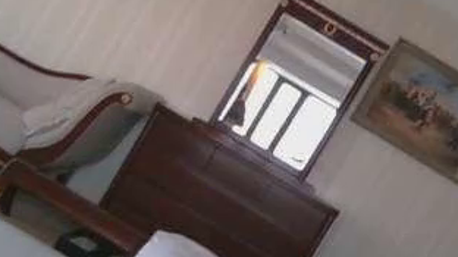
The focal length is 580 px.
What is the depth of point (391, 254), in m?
3.666
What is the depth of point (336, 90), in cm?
361.6
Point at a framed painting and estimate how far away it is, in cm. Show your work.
Location: (429, 106)
Edges: (402, 150), (452, 69)
Span in the image = √((452 − 402)² + (150 − 69)²) = 95 px
True span ≈ 60.3 cm
Depth = focal length × true span / span in the image = 580 × 60.3 / 95 = 368.1 cm
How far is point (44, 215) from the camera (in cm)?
322.5
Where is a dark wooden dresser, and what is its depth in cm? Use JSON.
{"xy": [216, 212], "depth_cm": 319.3}
